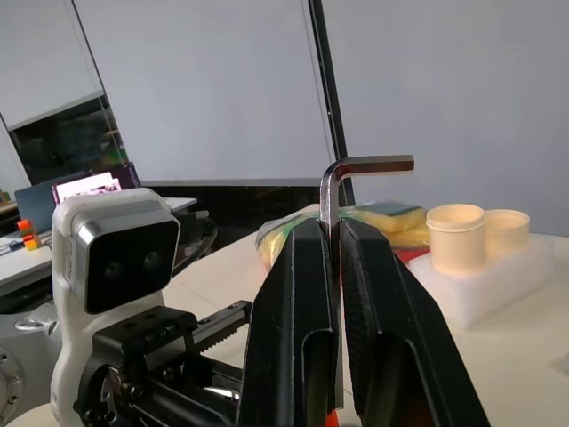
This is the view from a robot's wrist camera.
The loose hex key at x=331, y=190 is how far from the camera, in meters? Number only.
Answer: 0.097
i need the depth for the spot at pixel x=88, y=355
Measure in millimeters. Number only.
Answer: 151
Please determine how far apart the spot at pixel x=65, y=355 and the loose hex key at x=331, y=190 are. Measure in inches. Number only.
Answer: 5.3
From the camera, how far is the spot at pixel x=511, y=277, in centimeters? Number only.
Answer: 38.7
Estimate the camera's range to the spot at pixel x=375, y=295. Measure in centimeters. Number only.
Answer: 6.5
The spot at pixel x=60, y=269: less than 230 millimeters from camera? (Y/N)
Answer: Y.
